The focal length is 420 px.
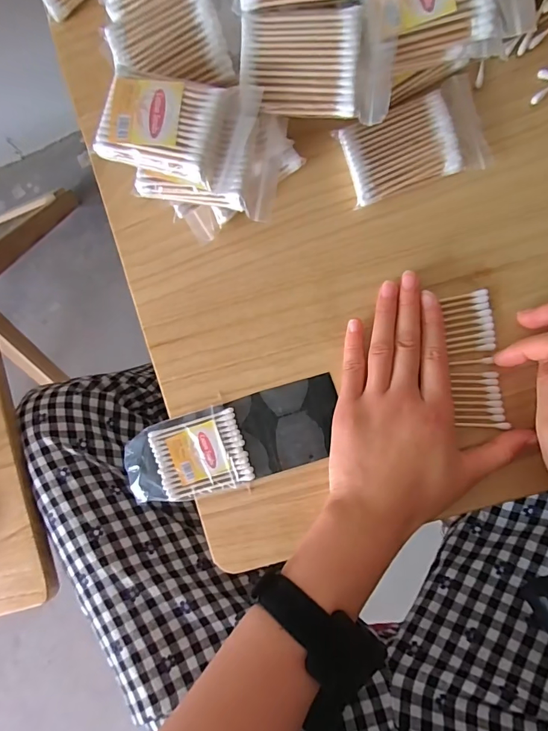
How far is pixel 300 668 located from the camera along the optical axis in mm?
213

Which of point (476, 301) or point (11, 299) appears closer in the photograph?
point (476, 301)

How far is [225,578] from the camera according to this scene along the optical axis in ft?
1.111

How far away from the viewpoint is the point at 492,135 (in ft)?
0.978

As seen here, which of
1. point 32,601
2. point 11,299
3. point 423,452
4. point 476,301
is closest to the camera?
point 423,452

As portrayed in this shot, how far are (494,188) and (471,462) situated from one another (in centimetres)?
18.7

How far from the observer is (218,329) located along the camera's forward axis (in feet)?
1.063

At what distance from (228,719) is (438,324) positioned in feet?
0.847

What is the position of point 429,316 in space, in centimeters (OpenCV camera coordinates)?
(10.6, -3.3, 28.7)

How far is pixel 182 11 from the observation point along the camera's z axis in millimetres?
268

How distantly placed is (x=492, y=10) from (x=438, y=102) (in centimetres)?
5.2

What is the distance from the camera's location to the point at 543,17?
0.290m

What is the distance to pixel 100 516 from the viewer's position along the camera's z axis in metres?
0.334

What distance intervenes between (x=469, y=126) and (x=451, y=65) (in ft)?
0.143

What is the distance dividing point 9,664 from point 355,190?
1.208m

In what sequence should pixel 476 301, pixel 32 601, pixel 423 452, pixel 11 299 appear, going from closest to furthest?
pixel 423 452
pixel 476 301
pixel 32 601
pixel 11 299

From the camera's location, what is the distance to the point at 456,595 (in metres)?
0.320

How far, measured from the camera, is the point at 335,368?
1.011 feet

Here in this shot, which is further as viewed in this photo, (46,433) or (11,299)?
(11,299)

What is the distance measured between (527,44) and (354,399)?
0.270 meters

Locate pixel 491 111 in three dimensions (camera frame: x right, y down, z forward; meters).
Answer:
(0.152, -0.176, 0.300)

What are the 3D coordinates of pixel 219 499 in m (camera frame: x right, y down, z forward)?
(-0.042, 0.103, 0.317)

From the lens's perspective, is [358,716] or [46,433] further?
[46,433]
